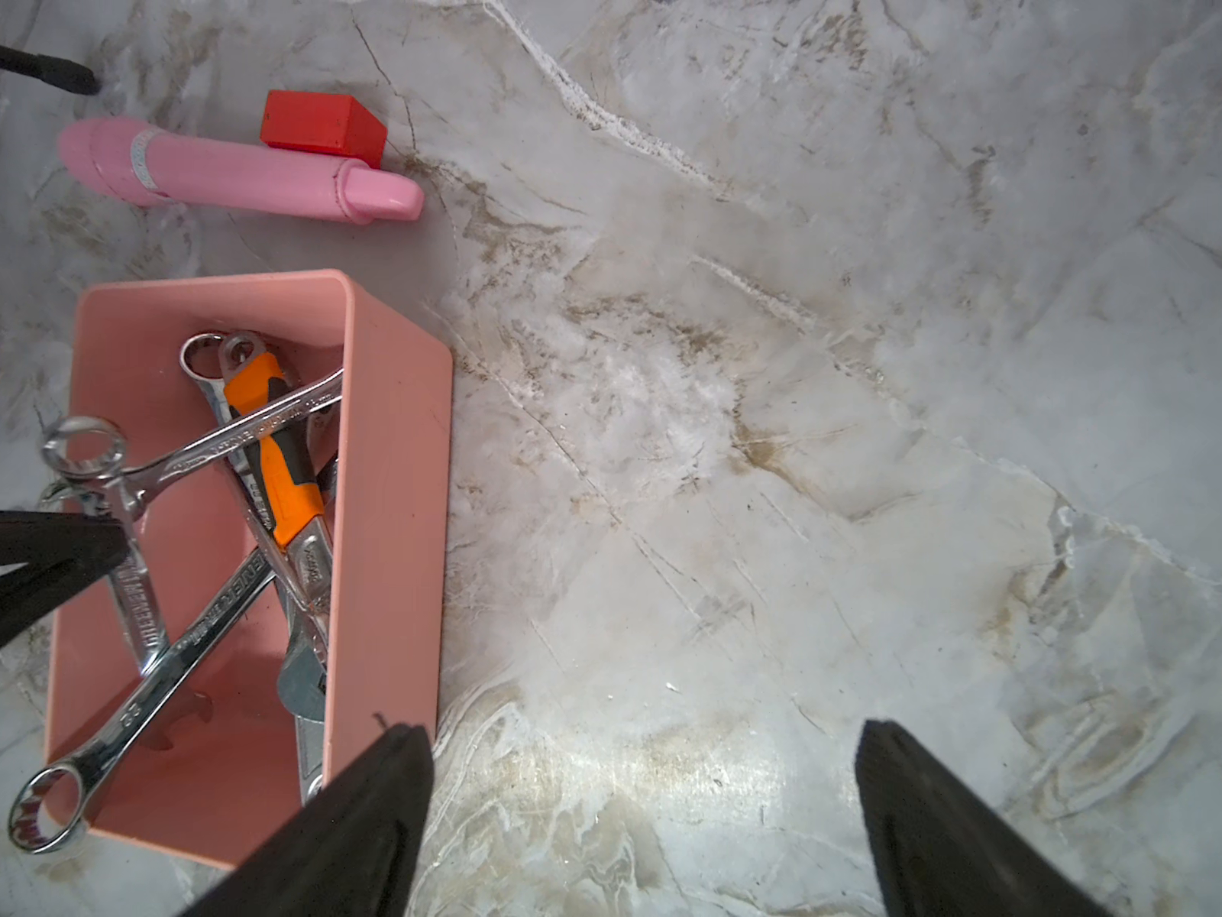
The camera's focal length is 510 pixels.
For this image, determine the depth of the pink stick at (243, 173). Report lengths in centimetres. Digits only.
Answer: 28.8
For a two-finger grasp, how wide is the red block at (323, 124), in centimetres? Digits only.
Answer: 3.1
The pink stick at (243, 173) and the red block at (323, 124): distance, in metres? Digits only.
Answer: 0.054
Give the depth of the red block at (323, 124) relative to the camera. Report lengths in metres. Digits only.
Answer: 0.282
